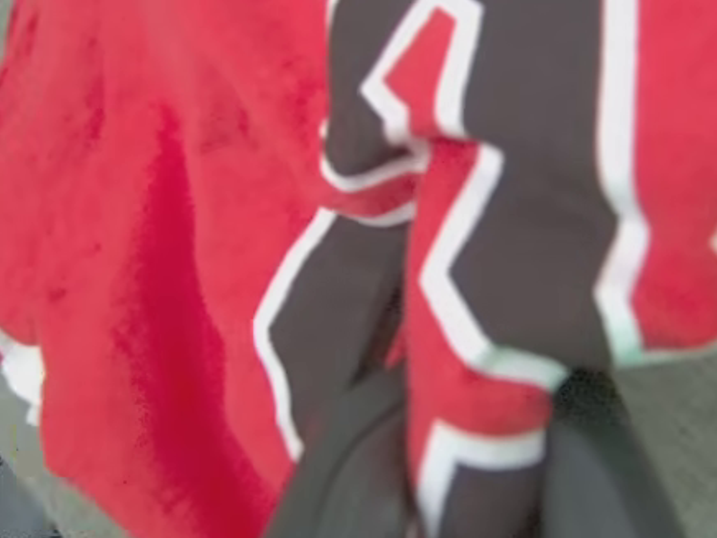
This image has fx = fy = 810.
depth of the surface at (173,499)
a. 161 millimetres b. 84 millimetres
a

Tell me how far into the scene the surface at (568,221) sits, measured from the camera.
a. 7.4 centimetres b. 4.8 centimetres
a

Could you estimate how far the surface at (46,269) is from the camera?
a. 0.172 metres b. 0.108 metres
a

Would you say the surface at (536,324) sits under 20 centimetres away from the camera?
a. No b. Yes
b

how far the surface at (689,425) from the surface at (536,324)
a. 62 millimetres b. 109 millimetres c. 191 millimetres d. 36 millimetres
b

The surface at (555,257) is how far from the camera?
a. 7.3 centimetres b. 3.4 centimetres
a

